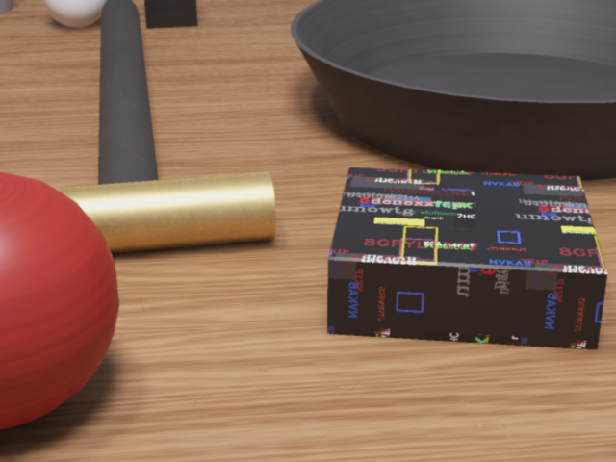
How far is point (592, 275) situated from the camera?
32.4cm

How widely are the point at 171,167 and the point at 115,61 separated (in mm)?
98

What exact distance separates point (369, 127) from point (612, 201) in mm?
116

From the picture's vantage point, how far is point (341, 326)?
0.344 meters

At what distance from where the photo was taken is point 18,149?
0.501 meters

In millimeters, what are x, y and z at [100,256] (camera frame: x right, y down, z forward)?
(-58, 7, 290)

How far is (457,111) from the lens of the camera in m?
0.436

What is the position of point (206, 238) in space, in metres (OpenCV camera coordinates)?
(-0.039, 0.003, 0.396)

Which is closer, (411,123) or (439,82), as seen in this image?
(411,123)

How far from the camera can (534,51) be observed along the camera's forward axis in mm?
625

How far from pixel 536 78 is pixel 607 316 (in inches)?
10.07

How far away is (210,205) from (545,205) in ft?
0.406

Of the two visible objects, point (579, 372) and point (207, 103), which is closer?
point (579, 372)

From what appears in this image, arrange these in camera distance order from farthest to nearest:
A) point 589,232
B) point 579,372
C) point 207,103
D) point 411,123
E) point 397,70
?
point 397,70, point 207,103, point 411,123, point 589,232, point 579,372

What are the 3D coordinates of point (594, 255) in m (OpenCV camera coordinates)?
(0.092, 0.008, 0.333)

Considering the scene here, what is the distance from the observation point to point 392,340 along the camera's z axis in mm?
343

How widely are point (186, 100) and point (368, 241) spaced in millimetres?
249

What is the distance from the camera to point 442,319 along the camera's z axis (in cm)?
33.8

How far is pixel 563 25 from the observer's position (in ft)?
2.039

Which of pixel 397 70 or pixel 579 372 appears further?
pixel 397 70

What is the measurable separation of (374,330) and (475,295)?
36 millimetres

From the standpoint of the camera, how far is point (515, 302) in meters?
0.332

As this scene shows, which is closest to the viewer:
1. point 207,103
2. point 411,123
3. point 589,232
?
point 589,232
